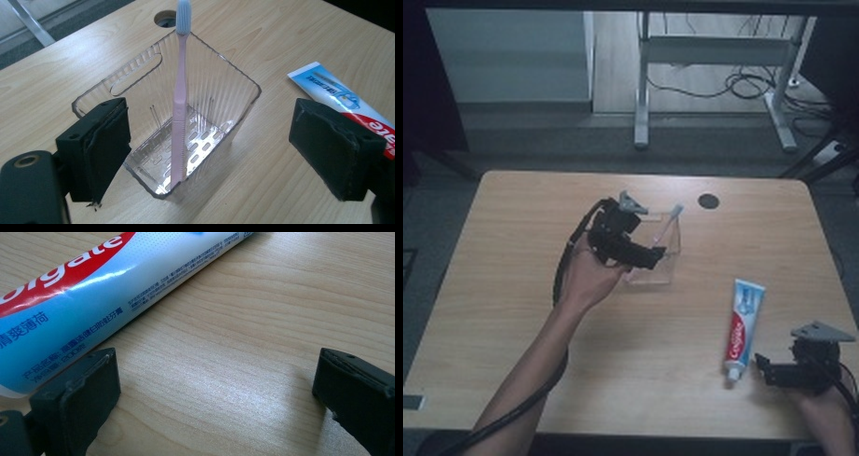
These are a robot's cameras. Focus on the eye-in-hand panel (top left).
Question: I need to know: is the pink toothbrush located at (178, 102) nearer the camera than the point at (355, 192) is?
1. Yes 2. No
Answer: 2

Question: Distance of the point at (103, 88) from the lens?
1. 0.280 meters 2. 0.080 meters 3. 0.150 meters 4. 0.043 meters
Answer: 3

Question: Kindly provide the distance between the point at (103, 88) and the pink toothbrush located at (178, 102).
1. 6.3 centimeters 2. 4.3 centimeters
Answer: 1

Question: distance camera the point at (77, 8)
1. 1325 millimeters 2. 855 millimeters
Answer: 1

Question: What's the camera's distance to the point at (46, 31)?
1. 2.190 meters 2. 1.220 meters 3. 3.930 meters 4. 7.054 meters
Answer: 2

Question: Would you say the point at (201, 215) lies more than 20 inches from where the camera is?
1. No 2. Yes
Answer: 1

